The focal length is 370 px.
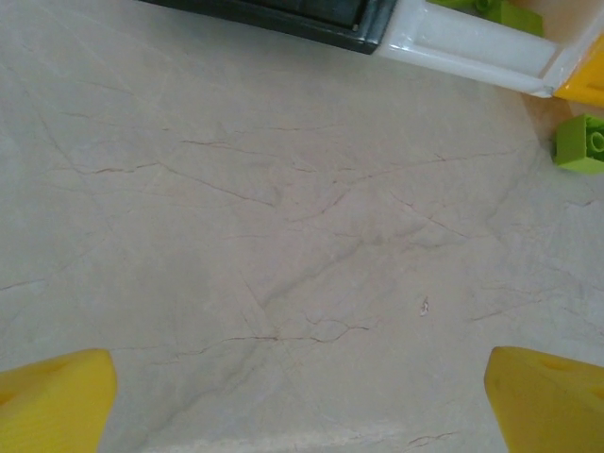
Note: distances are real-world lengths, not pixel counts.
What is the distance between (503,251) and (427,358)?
0.087 meters

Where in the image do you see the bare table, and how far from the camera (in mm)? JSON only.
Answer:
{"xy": [282, 237], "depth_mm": 192}

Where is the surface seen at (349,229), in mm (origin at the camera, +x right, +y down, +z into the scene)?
(29, 1, 205)

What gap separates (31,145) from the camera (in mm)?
163

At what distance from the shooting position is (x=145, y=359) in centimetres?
16.6

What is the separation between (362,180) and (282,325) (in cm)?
9.1

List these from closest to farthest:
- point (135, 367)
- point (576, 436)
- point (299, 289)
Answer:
point (576, 436), point (135, 367), point (299, 289)

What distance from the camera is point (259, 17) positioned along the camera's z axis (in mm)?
172

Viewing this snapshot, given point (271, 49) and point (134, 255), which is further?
point (271, 49)

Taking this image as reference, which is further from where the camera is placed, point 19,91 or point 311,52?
point 311,52

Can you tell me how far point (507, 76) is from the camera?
0.212 m

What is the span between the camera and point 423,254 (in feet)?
0.711

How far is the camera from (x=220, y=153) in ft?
0.618

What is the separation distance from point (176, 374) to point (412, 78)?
0.703 feet

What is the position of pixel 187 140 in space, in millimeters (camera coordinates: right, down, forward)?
(-54, -44, 184)

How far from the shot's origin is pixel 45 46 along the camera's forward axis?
0.557 feet

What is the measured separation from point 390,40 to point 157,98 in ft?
0.395

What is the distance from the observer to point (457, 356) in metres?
0.215
